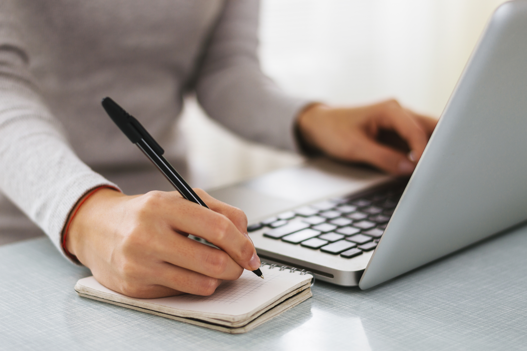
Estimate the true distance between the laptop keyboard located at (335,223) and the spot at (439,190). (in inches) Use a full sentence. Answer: The distance from the laptop keyboard located at (335,223) to the spot at (439,190) is 4.3 inches.
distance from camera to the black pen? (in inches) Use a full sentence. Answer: The black pen is at a depth of 17.1 inches.
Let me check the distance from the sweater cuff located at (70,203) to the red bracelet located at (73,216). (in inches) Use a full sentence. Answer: The vector from the sweater cuff located at (70,203) to the red bracelet located at (73,216) has a length of 0.3 inches.
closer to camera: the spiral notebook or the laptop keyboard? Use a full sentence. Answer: Checking the spiral notebook against the laptop keyboard, the one with less depth is the spiral notebook.
